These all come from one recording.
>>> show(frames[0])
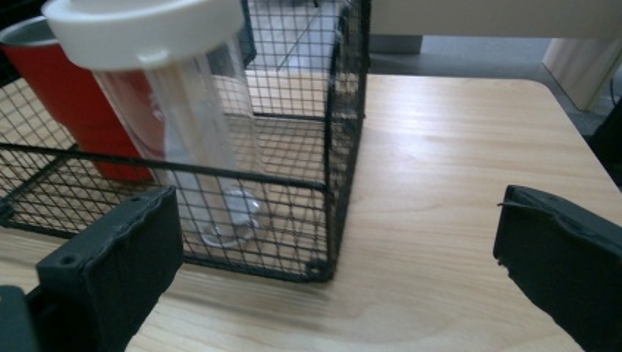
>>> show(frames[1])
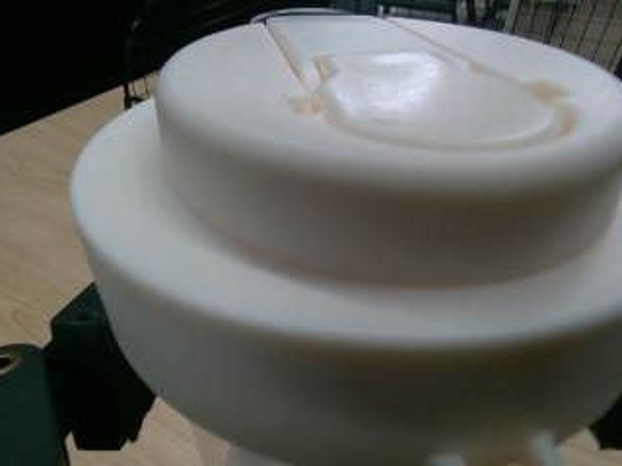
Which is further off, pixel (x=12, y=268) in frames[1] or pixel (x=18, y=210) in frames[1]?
pixel (x=18, y=210) in frames[1]
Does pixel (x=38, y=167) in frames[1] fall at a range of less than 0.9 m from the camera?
yes
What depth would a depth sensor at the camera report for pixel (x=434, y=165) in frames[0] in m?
0.311 m
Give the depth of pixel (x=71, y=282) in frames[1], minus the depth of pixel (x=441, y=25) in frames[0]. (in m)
-1.097 m
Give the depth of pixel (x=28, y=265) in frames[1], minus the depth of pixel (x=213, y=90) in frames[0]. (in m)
0.149 m
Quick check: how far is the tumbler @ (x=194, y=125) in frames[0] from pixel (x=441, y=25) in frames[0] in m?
1.526 m
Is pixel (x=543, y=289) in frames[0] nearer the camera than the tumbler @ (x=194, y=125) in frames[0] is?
yes
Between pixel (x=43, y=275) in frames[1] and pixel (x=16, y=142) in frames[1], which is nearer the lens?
pixel (x=43, y=275) in frames[1]
